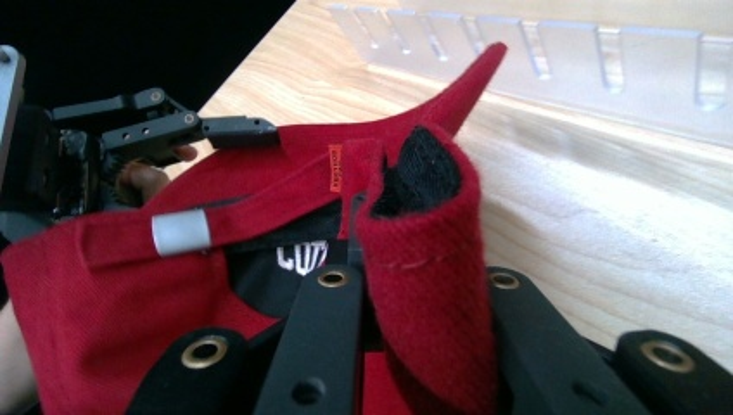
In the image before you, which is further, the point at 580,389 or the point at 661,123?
the point at 661,123

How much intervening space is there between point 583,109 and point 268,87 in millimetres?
337

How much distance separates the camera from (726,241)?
0.163 metres

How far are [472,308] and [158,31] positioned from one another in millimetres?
883

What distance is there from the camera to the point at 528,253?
0.204 m

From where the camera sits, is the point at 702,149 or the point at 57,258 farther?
the point at 702,149

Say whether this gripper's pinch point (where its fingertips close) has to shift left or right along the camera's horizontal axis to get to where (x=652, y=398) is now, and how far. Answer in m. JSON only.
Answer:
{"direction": "right", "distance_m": 0.032}

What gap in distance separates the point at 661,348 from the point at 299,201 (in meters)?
0.132

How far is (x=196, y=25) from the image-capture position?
0.762m

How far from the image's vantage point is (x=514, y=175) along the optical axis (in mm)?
229

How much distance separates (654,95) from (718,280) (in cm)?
8.8

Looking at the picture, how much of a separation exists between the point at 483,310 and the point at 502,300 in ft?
0.041

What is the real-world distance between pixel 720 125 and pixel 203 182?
24.1 cm

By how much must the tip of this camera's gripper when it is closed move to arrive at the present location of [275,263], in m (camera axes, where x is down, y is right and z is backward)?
(0.020, -0.051, -0.063)

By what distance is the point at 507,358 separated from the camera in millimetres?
63

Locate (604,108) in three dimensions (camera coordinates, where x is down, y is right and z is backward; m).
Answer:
(-0.055, 0.133, -0.209)

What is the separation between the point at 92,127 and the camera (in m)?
0.201

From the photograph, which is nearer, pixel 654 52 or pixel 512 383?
pixel 512 383

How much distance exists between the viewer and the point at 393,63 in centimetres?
32.7

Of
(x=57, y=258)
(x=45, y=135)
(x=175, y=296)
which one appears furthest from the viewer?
(x=45, y=135)

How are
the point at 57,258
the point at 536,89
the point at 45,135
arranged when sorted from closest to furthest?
the point at 57,258, the point at 45,135, the point at 536,89

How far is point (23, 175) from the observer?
15.3 centimetres

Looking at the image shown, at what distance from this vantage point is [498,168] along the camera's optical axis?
0.237m

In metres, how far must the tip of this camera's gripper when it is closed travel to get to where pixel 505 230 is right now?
0.126

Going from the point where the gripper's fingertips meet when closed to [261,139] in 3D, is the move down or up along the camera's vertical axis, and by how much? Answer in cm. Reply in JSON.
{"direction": "up", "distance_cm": 3.7}

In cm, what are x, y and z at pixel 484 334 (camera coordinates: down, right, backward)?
(2.2, 2.1, -6.5)

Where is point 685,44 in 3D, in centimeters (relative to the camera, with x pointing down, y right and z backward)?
(-6.5, 12.7, -14.8)
